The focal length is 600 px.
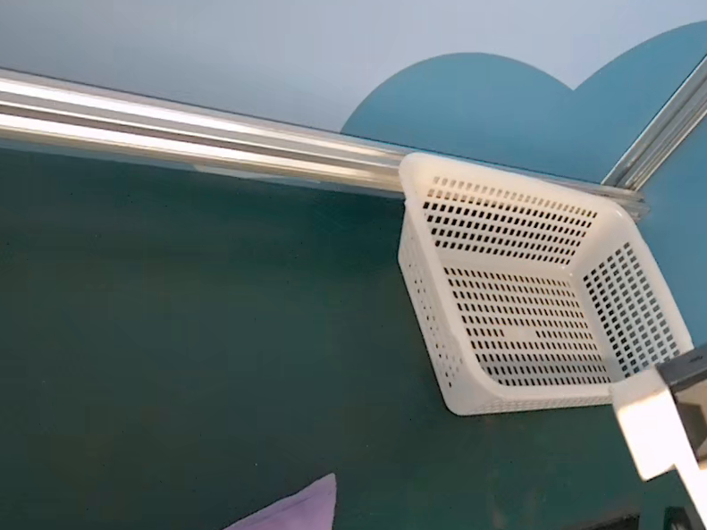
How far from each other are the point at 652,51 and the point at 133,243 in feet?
1.83

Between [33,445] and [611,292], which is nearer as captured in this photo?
[33,445]

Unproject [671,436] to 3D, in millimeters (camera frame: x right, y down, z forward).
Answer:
(104, 51, 176)

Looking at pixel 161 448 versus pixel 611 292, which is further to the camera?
pixel 611 292

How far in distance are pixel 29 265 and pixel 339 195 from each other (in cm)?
28.5

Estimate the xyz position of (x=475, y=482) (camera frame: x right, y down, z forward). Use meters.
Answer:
(0.113, 0.192, 0.547)

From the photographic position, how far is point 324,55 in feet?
1.95

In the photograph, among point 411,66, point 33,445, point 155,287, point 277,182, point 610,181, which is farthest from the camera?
point 610,181

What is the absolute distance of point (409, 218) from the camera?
2.022ft

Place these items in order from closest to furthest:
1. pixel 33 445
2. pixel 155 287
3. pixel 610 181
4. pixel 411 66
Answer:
pixel 33 445, pixel 155 287, pixel 411 66, pixel 610 181

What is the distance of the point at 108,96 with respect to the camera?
0.55m

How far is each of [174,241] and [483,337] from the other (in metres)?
0.30

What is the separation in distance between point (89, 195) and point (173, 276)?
0.09m

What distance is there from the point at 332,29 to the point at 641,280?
0.42 meters

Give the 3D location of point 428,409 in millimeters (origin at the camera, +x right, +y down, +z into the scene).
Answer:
(71, 130, 580)

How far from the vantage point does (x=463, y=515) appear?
1.709 ft

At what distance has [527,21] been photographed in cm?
61.1

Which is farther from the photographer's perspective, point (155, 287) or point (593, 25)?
point (593, 25)

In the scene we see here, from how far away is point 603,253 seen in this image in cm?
75.2

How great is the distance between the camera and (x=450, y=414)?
0.59 meters

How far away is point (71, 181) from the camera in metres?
0.60

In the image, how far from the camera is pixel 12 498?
1.427ft

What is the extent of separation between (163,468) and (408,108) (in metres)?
0.39
